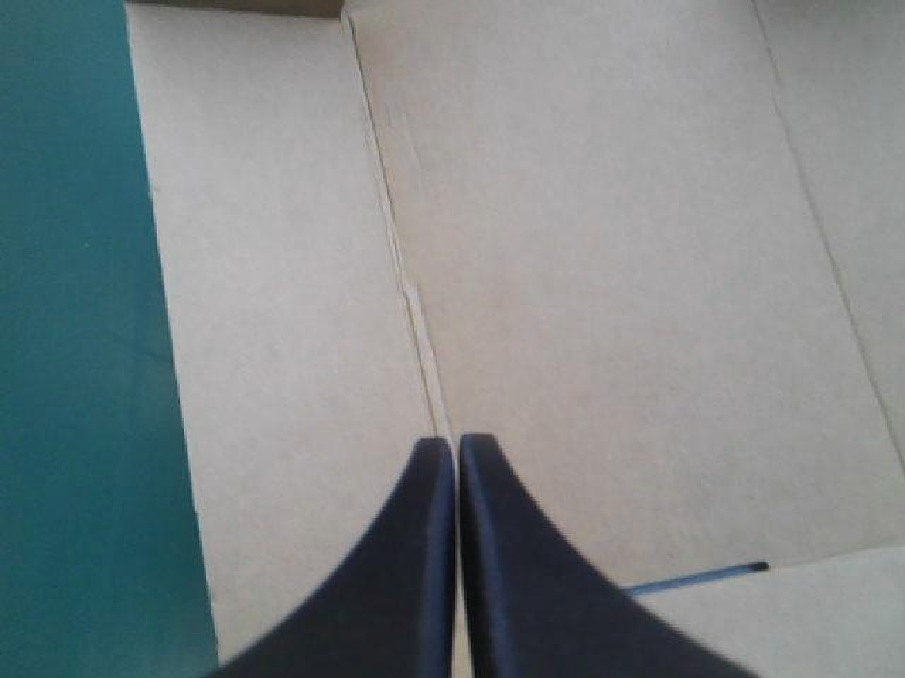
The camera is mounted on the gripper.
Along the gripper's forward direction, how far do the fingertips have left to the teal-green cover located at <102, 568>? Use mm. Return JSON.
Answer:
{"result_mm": 158}
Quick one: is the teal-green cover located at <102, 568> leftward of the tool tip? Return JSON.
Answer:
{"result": true}
